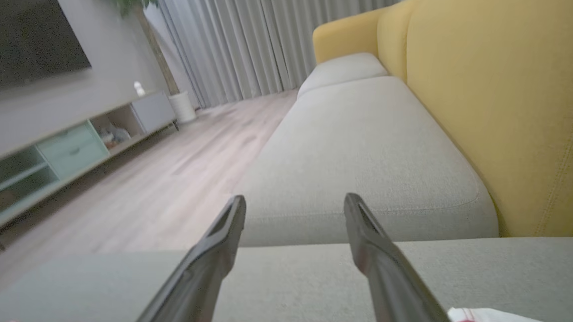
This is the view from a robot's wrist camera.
Euclidean the surface at <231, 38>–the TV cabinet at <62, 148> - 240 cm
